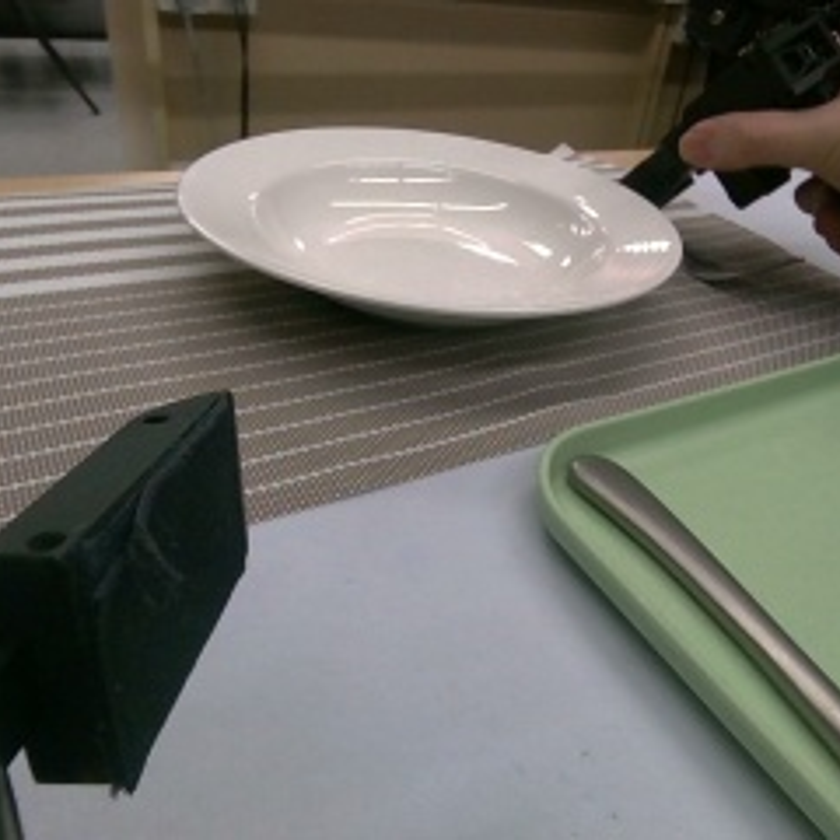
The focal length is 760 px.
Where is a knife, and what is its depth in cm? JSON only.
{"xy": [603, 481], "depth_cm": 22.1}
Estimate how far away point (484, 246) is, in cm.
36.5
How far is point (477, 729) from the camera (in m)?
0.16
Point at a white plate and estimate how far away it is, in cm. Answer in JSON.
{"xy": [442, 229], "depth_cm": 37.4}
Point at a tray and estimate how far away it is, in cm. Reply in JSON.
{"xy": [747, 453], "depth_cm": 25.5}
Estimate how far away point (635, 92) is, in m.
1.95
